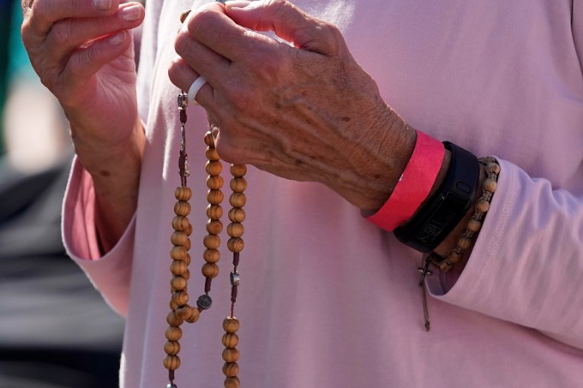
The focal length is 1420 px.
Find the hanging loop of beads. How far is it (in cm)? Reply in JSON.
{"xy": [209, 272], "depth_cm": 96.2}
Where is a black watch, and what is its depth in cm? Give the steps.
Location: (444, 204)
Opposite edges: (414, 248), (475, 156)
Size in the image = √((475 − 414)² + (248 − 156)²) = 110 px
Physical size ≈ 7.1 cm
Depth = focal length × physical size / size in the image = 1420 × 7.1 / 110 = 91.7 cm
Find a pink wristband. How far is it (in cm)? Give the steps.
Location: (411, 184)
Opposite edges: (384, 229), (437, 140)
Size in the image = √((437 − 384)² + (229 − 140)²) = 104 px
Physical size ≈ 6.6 cm
Depth = focal length × physical size / size in the image = 1420 × 6.6 / 104 = 90.1 cm
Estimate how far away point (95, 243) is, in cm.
112.4
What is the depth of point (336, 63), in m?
0.881
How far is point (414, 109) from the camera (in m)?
0.934
